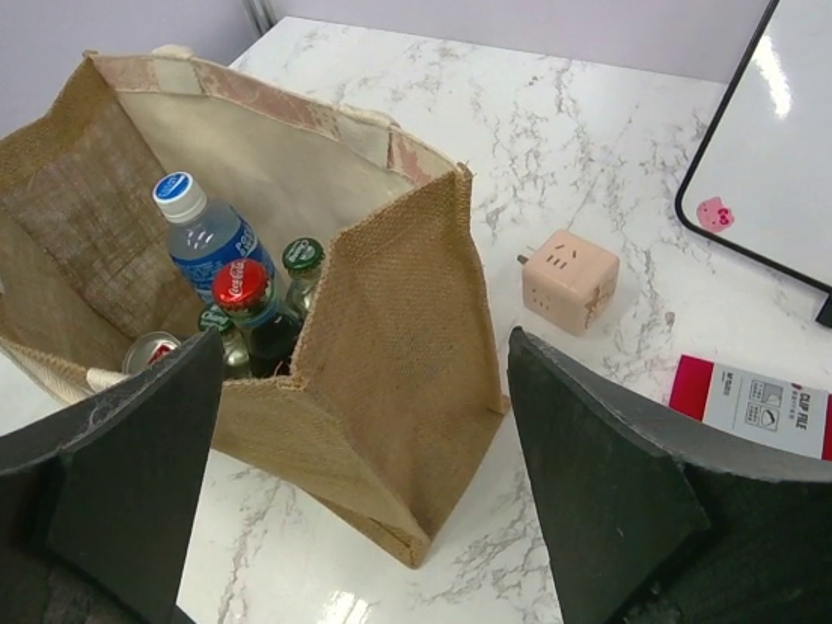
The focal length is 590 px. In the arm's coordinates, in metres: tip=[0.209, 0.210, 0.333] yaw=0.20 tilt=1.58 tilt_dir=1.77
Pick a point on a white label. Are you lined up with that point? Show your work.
White label: pixel (760, 409)
Where the gripper would land if lowered vertically: (483, 606)
Error right in the image ≈ 0.208 m
Error up in the image ≈ 0.108 m
Image right, in the arm's axes = (cos(yaw), sin(yaw)) = (cos(0.20), sin(0.20)) = (0.980, 0.199)
Image up, in the arm's axes = (-sin(yaw), cos(yaw)) = (-0.199, 0.980)
Move = error right × image right + error up × image up = 0.208 × (0.980, 0.199) + 0.108 × (-0.199, 0.980) = (0.182, 0.147) m
Goal = tip + move = (0.209, 0.210) + (0.182, 0.147) = (0.391, 0.357) m
Length of the move = √(0.182² + 0.147²) = 0.234 m
Lined up (within 0.02 m)? 0.234 ≥ 0.02, so no
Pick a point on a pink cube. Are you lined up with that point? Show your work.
Pink cube: pixel (570, 278)
Where the gripper would land if lowered vertically: (483, 606)
Error right in the image ≈ 0.100 m
Error up in the image ≈ 0.210 m
Image right, in the arm's axes = (cos(yaw), sin(yaw)) = (cos(0.20), sin(0.20)) = (0.980, 0.199)
Image up, in the arm's axes = (-sin(yaw), cos(yaw)) = (-0.199, 0.980)
Move = error right × image right + error up × image up = 0.100 × (0.980, 0.199) + 0.210 × (-0.199, 0.980) = (0.056, 0.226) m
Goal = tip + move = (0.209, 0.210) + (0.056, 0.226) = (0.265, 0.436) m
Length of the move = √(0.056² + 0.226²) = 0.233 m
Lined up (within 0.02 m)? 0.233 ≥ 0.02, so no
